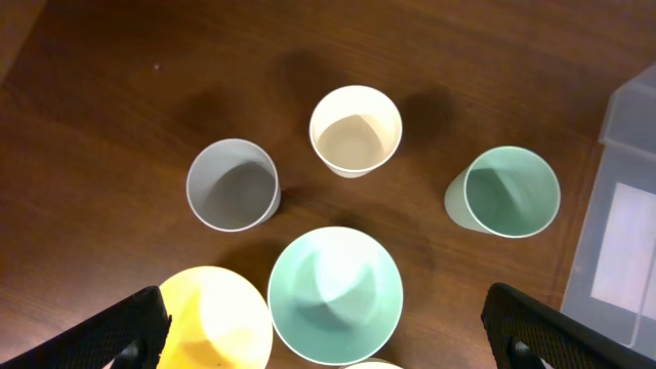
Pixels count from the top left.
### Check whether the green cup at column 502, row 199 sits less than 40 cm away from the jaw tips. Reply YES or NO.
YES

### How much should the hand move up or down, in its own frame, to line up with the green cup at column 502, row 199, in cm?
9.1 cm down

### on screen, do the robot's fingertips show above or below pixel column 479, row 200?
below

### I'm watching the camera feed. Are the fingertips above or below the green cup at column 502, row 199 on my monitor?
below

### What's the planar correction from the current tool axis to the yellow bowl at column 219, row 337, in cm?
11.0 cm left / 21.3 cm down

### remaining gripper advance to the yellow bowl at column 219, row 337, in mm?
approximately 162 mm

